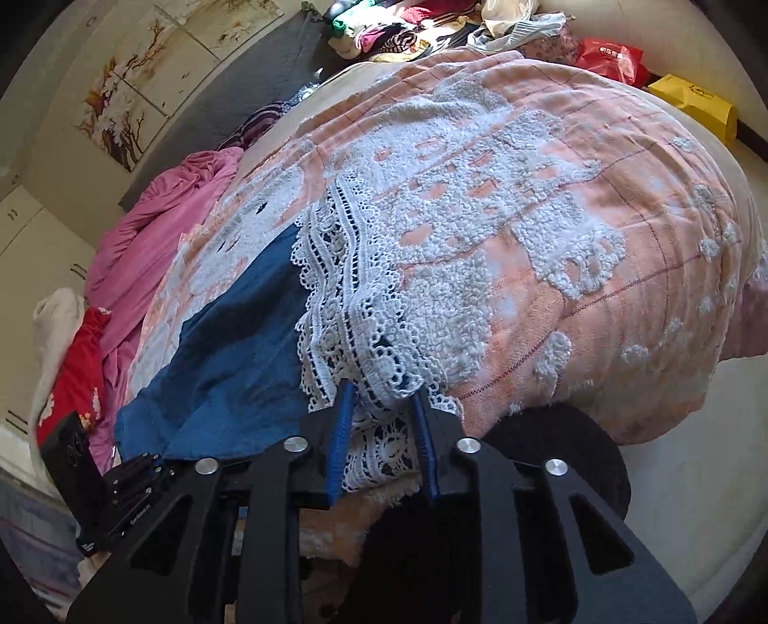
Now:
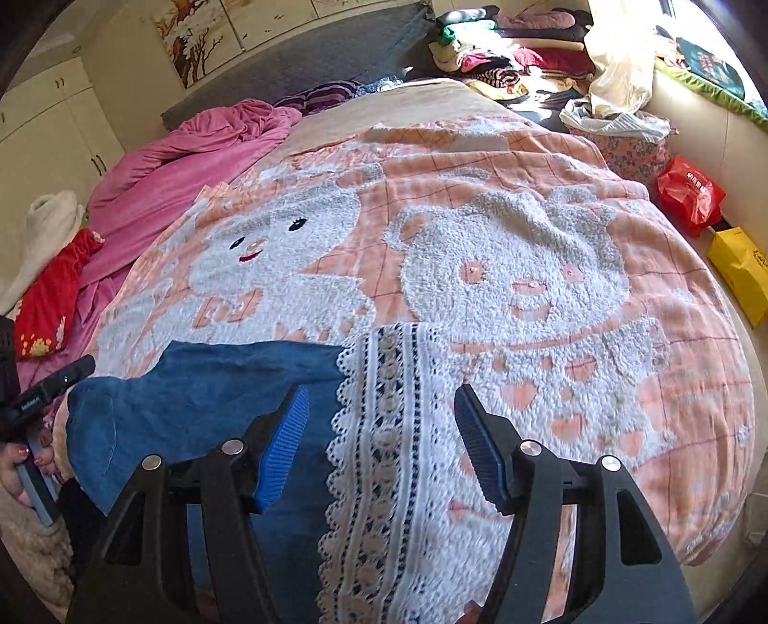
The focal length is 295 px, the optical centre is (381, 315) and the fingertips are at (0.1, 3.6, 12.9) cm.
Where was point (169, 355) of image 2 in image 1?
[184, 334]
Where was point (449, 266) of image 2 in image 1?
[366, 160]
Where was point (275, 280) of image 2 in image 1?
[254, 244]
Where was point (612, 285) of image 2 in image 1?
[498, 113]
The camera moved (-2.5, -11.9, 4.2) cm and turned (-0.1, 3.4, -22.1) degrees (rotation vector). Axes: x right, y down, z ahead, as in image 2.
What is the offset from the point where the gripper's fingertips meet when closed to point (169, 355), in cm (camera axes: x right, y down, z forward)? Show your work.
Same point in image 1: (184, 334)
Lens distortion: too large to triangulate
Estimated depth ≈ 25.3 cm
Right of the camera ≈ -22.6 cm
Down from the camera ≈ 4.2 cm
Offset = (right, down, depth) - fingertips = (-22.6, 4.2, 25.3) - (0.1, 3.6, 12.9) = (-22.7, 0.6, 12.4) cm
Between the fingers? no
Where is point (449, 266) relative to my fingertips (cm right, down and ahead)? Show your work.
Same point in image 1: (366, 160)
Lens distortion: too large to triangulate
Estimated depth ≈ 23.8 cm
Right of the camera ≈ 5.7 cm
Down from the camera ≈ -4.1 cm
Offset = (right, down, depth) - fingertips = (5.7, -4.1, 23.8) - (0.1, 3.6, 12.9) = (5.6, -7.7, 10.9) cm
Between the fingers? no
